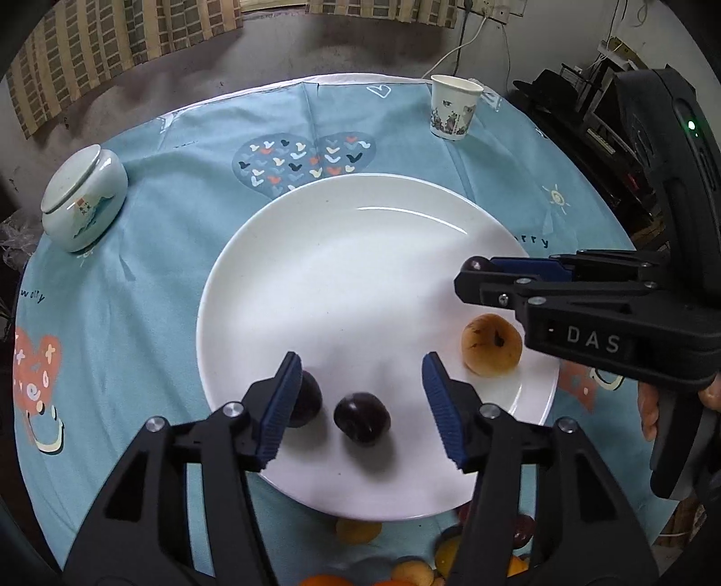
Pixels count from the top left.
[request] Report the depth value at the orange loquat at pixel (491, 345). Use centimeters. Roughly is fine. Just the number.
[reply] 16
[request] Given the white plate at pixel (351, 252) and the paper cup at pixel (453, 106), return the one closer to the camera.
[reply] white plate
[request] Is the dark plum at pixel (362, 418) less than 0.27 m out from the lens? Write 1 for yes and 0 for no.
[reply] 1
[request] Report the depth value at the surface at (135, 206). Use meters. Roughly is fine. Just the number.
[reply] 0.24
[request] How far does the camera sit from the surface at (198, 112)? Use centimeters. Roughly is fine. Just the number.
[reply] 33
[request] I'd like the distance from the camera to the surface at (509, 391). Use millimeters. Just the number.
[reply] 170
